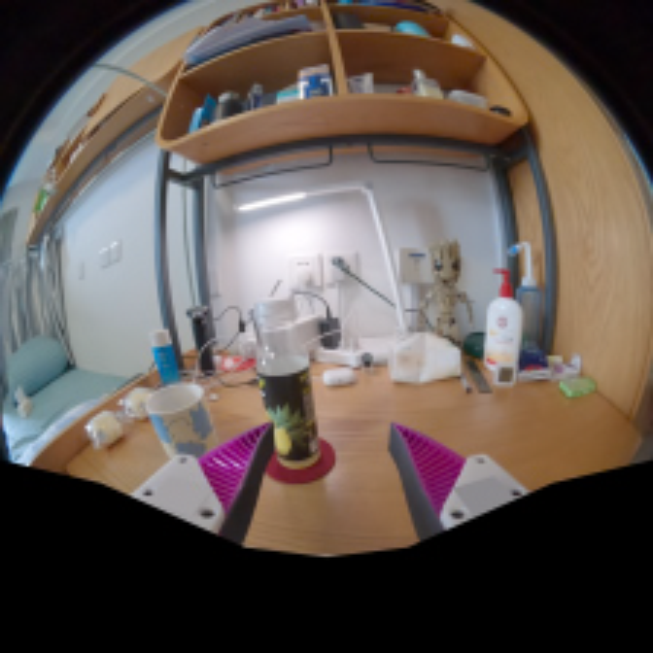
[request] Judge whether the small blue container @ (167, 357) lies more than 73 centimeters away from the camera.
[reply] no
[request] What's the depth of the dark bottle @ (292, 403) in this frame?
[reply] about 22 centimeters
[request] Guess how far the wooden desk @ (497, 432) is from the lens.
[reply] about 26 centimeters
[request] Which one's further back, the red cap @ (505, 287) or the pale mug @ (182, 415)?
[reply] the red cap
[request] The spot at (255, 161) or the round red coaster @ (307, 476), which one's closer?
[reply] the round red coaster @ (307, 476)
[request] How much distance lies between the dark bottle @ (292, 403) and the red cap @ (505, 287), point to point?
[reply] about 43 centimeters
